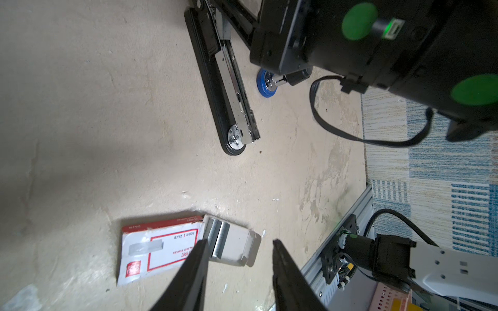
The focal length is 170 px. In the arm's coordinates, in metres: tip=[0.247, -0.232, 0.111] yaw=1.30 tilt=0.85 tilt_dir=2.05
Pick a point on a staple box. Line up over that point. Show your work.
Staple box: pixel (161, 248)
Spot straight below the gripper: (171, 213)
Offset right in the picture ≈ -0.012 m
Offset up in the picture ≈ -0.023 m
Picture right, in the arm's axes = (cos(yaw), sin(yaw)) = (cos(1.30), sin(1.30)) = (0.267, 0.964)
Picture up, in the arm's axes = (-sin(yaw), cos(yaw)) = (-0.964, 0.267)
Move = offset right × picture right + offset up × picture up = -0.012 × (0.267, 0.964) + (-0.023) × (-0.964, 0.267) = (0.019, -0.018) m
New position = tip + move = (0.247, -0.232) + (0.019, -0.018) = (0.266, -0.250) m
Distance to move = √(0.019² + (-0.018)²) = 0.026 m
Lined up before moving (within 0.02 m)? 0.026 ≥ 0.02, so no
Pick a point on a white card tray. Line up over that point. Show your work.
White card tray: pixel (236, 248)
Spot straight below the gripper: (171, 213)
Offset right in the picture ≈ 0.081 m
Offset up in the picture ≈ -0.054 m
Picture right, in the arm's axes = (cos(yaw), sin(yaw)) = (cos(1.30), sin(1.30)) = (0.267, 0.964)
Picture up, in the arm's axes = (-sin(yaw), cos(yaw)) = (-0.964, 0.267)
Move = offset right × picture right + offset up × picture up = 0.081 × (0.267, 0.964) + (-0.054) × (-0.964, 0.267) = (0.074, 0.064) m
New position = tip + move = (0.247, -0.232) + (0.074, 0.064) = (0.321, -0.168) m
Distance to move = √(0.074² + 0.064²) = 0.098 m
Lined up before moving (within 0.02 m)? 0.098 ≥ 0.02, so no
